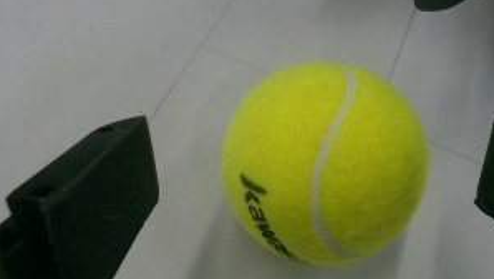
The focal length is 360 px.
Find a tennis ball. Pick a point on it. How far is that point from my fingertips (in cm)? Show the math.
Where the fingertips would meet: at (310, 148), depth ≈ 10.8 cm
Tennis ball: at (325, 150), depth ≈ 9.4 cm
Forward = object depth - fingertip depth = 9.4 - 10.8 = -1.4 cm
Right of the fingertips ≈ 0.3 cm
Down from the fingertips ≈ 0.1 cm
Straight-line distance = √(forward² + right² + down²) = √((-1.4)² + 0.3² + 0.1²) = 1.4 cm
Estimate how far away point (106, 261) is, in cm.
7.4
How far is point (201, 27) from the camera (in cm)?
18.3
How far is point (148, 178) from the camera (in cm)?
9.1
